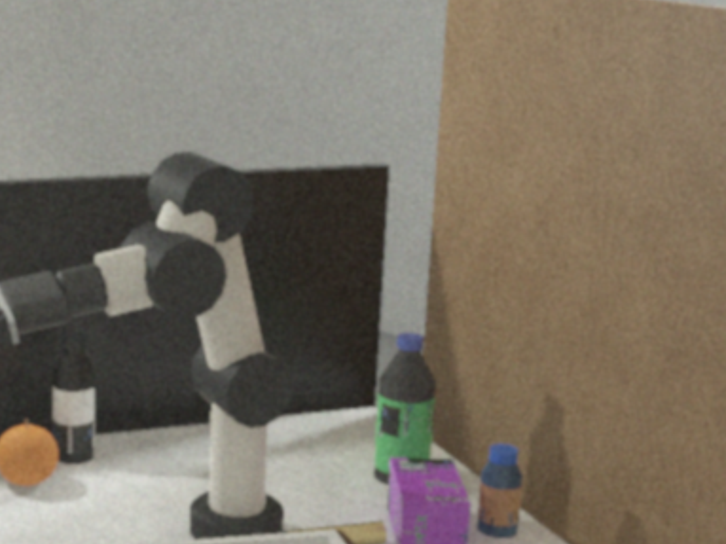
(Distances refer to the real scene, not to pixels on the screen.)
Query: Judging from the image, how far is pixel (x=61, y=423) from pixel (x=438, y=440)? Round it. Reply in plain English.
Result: The Euclidean distance from pixel (x=61, y=423) to pixel (x=438, y=440) measures 55 cm.
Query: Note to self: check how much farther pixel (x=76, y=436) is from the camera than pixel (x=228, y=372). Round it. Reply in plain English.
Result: How much farther pixel (x=76, y=436) is than pixel (x=228, y=372) from the camera: 24 cm.
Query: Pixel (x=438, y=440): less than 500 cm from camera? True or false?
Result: True
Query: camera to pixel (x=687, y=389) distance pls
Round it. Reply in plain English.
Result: The z-distance from the camera to pixel (x=687, y=389) is 147 cm.
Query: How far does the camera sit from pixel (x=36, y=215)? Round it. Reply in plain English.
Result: Pixel (x=36, y=215) sits 173 cm from the camera.
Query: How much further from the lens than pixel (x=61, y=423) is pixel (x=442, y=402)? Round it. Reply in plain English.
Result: The depth of pixel (x=442, y=402) exceeds that of pixel (x=61, y=423) by 26 cm.
